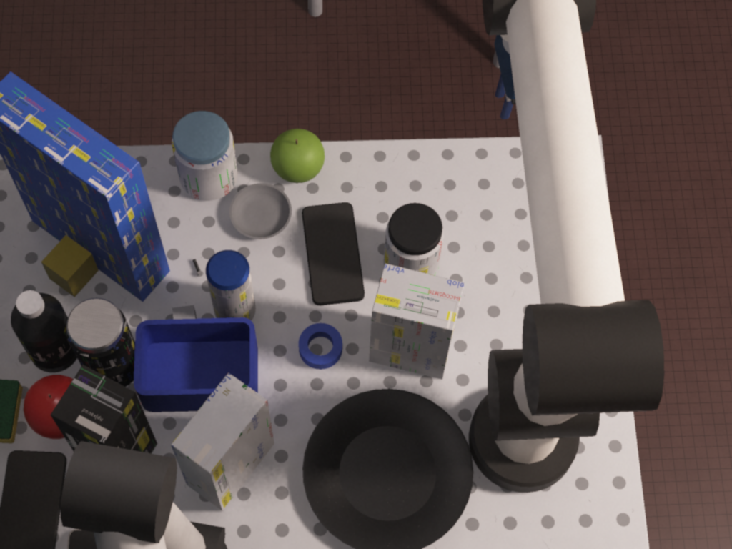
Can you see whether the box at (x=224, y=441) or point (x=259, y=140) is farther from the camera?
point (x=259, y=140)
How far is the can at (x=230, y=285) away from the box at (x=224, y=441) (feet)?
approximately 0.7 feet
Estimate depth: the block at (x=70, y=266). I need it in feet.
approximately 5.7 feet
